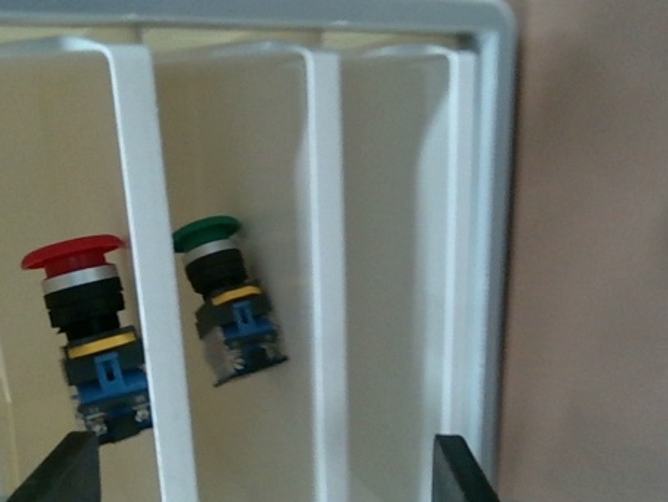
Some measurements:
(1) State the distance between the gripper fingertips and the red-capped button @ column 81, row 318. (Unit: inches) Write numbers in words.
Solution: Four inches
